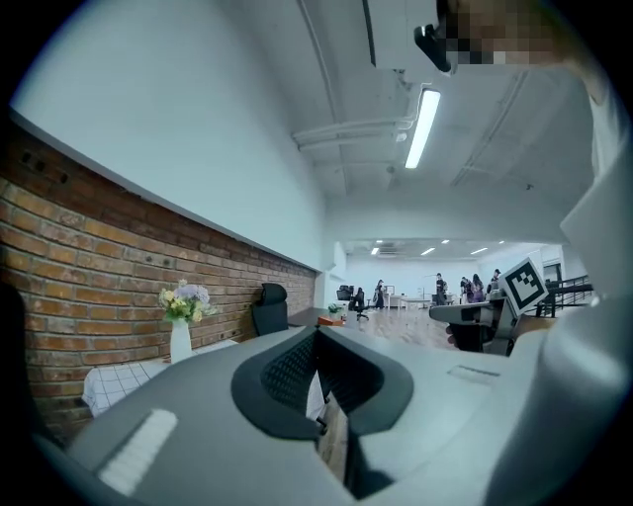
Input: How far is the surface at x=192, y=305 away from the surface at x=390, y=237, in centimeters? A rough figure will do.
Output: 310 cm
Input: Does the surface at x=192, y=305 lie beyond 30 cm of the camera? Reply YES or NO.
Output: YES
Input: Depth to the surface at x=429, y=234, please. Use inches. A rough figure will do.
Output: 102 in
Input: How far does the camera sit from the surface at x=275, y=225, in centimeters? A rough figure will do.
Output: 121 cm
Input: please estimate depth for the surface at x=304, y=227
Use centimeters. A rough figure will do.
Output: 190 cm
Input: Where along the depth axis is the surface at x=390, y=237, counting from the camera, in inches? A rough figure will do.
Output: 110 in
